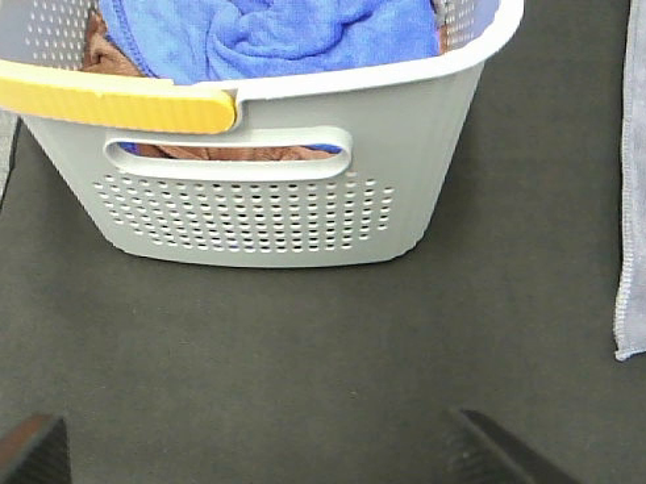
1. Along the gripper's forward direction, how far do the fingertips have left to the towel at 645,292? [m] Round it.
Looks like 0.28 m.
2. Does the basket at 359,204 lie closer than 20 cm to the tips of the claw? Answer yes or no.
No
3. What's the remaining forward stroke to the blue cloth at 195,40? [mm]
Around 389 mm forward.
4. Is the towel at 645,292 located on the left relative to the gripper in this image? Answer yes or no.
No
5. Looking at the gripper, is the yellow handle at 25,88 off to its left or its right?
It's left for the yellow handle at 25,88.
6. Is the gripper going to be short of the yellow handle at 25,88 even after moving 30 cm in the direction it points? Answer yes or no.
No
